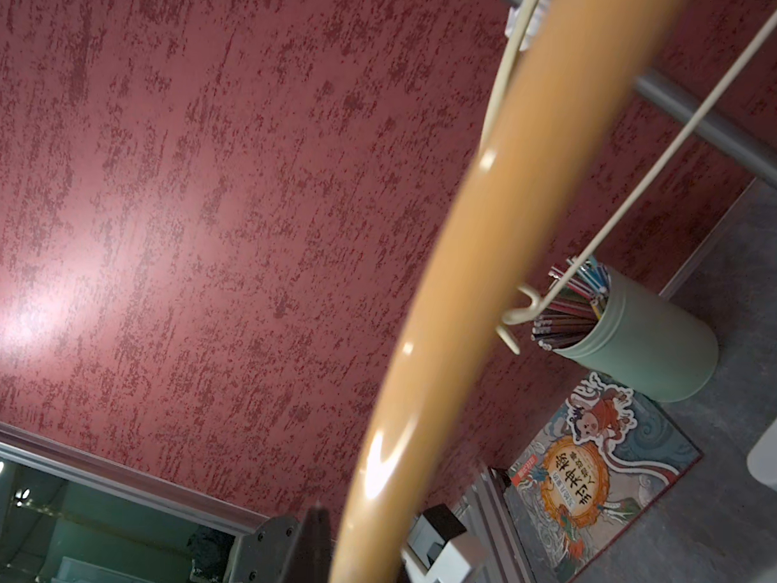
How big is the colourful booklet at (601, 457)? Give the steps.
Real size ≈ 23.0 cm
Opposite edges: (532, 523), (655, 406)
Size in pixels = sqrt((655 - 532)^2 + (523 - 406)^2) = 170 px
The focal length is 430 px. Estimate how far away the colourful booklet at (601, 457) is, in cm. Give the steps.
Depth = focal length * real size / size in pixels = 430 * 23.0 / 170 = 58.2 cm
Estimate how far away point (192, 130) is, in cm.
53.8
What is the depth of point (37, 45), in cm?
49.9
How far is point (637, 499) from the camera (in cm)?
49.9
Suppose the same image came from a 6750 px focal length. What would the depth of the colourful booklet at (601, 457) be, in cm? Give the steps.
Depth = focal length * real size / size in pixels = 6750 * 23.0 / 170 = 913.2 cm
